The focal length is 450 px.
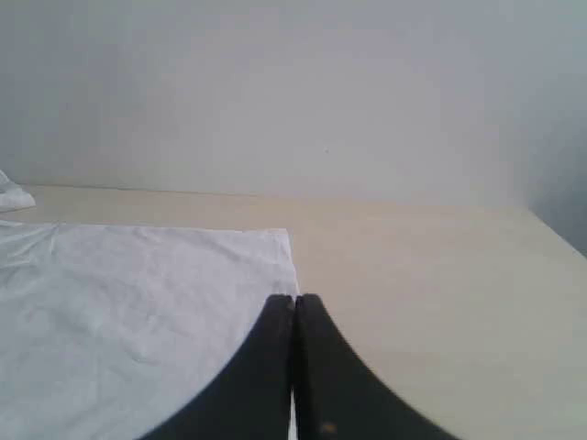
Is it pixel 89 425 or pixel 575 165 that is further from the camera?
pixel 575 165

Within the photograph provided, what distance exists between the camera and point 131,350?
0.38 meters

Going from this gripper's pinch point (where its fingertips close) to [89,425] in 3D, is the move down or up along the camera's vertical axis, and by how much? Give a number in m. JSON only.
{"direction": "down", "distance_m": 0.124}

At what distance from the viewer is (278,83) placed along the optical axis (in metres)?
0.60

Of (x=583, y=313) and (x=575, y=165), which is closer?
(x=583, y=313)

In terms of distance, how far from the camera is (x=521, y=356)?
0.41 metres

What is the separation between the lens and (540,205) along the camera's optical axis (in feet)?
2.33

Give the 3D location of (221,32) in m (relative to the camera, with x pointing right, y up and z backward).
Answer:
(-0.088, 0.212, -0.566)

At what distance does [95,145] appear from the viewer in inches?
25.97

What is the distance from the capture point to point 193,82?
1.985 ft

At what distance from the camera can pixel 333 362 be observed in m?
0.08

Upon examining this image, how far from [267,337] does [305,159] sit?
1.916 ft

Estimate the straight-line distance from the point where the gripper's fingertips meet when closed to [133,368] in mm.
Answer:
295

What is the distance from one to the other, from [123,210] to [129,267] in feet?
0.48

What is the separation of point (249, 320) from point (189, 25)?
36.7cm

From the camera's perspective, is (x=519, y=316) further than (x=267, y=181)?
No

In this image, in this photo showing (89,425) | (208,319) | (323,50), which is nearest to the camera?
(89,425)

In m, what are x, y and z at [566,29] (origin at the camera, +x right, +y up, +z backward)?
(0.338, 0.214, -0.562)

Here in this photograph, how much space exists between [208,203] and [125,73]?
20.3 cm

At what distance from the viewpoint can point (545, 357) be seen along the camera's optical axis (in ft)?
1.34

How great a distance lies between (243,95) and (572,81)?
1.428 feet

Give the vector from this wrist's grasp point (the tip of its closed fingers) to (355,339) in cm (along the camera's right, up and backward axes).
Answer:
(5.8, -9.3, -29.3)

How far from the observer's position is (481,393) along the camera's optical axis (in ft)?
1.20

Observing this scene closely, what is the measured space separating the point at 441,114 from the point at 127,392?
1.666ft

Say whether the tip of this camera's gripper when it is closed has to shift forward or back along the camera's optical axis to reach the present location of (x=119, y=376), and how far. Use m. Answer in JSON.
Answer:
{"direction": "forward", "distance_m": 0.238}

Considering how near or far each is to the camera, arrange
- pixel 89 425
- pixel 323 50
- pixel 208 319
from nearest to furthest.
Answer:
pixel 89 425 < pixel 208 319 < pixel 323 50

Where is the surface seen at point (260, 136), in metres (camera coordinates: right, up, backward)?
(-0.046, 0.096, -0.648)
